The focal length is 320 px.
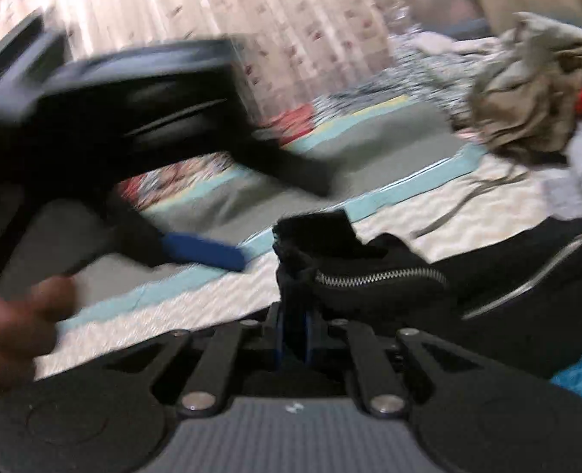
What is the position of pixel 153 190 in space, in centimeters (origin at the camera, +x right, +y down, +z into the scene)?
(-49.0, -16.2, 104.3)

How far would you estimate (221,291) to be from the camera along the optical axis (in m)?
0.435

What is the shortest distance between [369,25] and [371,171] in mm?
966

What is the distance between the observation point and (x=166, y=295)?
51.4cm

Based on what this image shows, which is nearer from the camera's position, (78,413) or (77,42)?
(78,413)

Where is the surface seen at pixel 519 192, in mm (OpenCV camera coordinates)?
(261, -49, 292)

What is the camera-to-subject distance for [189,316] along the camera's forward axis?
1.344 ft

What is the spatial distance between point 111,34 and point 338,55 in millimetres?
1050

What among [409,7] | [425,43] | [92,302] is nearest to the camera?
[92,302]

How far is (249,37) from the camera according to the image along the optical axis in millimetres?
1135

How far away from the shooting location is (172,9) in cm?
104.2

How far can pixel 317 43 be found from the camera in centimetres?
115.9

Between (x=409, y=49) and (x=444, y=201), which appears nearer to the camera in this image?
(x=444, y=201)

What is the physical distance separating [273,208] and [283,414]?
1.877 ft

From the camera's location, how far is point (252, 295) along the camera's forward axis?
366 mm

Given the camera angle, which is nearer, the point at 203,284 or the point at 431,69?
the point at 203,284

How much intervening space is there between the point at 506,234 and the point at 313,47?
47.95 inches

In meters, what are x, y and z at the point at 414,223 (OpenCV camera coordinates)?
(0.140, -0.014, 0.340)

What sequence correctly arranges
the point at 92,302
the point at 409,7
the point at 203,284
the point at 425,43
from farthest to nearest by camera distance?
the point at 409,7 → the point at 425,43 → the point at 92,302 → the point at 203,284

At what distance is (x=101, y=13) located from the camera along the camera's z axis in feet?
3.280

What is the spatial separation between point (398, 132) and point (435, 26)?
69.6cm

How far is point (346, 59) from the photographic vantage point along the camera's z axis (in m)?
1.194

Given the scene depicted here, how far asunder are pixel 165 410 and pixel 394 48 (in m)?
1.307
